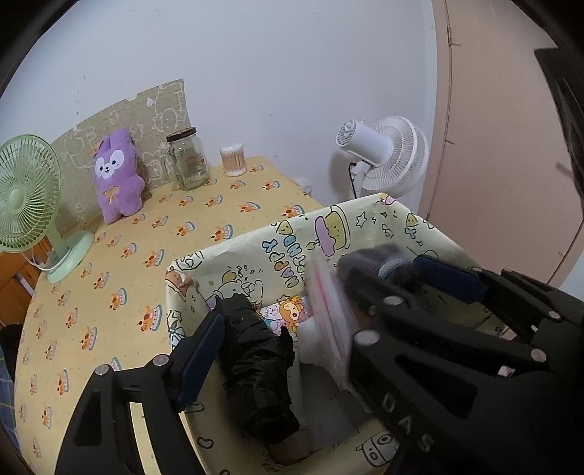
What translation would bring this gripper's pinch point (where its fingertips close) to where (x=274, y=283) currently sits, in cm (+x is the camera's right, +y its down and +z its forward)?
(-1.6, -1.2, 5.5)

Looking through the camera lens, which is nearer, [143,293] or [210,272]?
[210,272]

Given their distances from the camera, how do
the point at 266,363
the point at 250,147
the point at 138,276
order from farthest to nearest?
the point at 250,147 → the point at 138,276 → the point at 266,363

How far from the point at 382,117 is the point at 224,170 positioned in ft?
2.123

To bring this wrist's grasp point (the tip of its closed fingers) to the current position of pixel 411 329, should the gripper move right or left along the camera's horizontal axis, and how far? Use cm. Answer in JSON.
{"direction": "right", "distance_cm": 4.0}

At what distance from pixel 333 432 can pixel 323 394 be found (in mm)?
33

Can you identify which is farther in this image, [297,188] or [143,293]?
[297,188]

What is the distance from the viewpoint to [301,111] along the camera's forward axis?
59.4 centimetres

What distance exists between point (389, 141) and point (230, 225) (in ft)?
1.782

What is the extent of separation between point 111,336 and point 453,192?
1.296 m

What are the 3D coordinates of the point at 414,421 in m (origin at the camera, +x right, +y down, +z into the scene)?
(0.028, 0.039, 0.036)

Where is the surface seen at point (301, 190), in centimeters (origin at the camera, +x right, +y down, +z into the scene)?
(1.4, -12.6, 42.0)

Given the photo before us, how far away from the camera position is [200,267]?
14.7 centimetres

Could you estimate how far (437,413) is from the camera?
0.033 m

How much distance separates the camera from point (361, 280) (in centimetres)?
12.0

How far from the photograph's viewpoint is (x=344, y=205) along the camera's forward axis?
7.12 inches

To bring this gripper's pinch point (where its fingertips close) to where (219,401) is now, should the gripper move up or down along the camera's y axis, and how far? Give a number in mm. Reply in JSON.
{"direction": "down", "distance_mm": 42}

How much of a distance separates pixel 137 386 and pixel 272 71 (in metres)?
0.705

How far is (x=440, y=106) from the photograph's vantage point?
0.709m

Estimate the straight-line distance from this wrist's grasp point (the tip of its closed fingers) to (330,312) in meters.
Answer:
0.025

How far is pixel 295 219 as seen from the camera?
167 millimetres

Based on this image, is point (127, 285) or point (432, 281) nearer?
point (432, 281)

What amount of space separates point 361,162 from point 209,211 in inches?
18.74

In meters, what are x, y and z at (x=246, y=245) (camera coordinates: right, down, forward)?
(-0.034, -0.007, 0.156)

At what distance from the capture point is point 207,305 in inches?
6.56

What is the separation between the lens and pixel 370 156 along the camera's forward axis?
59.1 cm

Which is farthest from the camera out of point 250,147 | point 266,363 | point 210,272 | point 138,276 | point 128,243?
point 250,147
